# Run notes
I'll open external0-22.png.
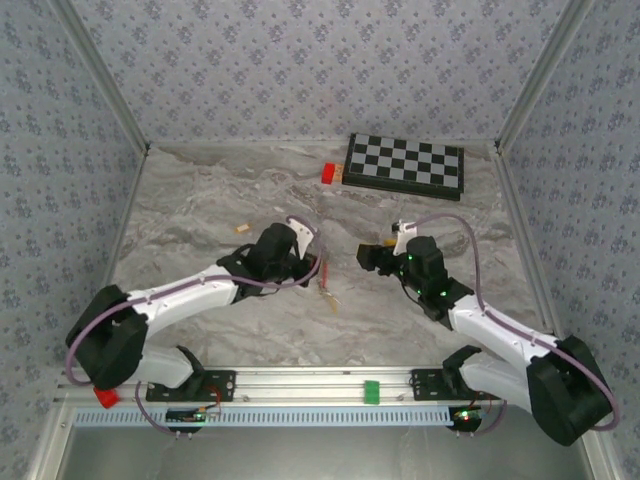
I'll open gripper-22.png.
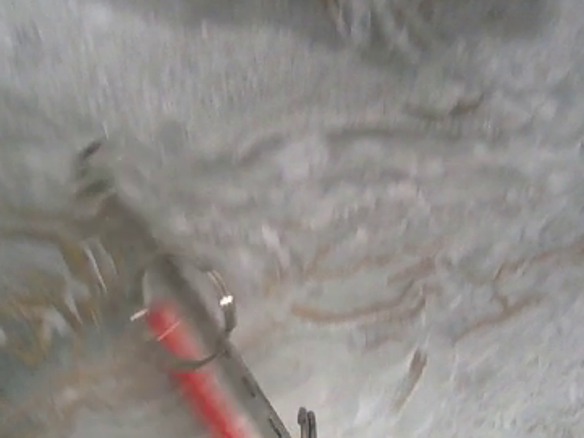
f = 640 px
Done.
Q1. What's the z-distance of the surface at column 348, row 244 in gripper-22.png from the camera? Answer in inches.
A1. about 9.3 inches

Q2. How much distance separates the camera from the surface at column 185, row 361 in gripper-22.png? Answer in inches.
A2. about 8.0 inches

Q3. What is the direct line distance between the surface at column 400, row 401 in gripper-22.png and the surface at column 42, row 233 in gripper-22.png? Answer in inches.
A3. about 5.3 inches

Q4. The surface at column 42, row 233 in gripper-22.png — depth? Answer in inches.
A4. about 8.1 inches

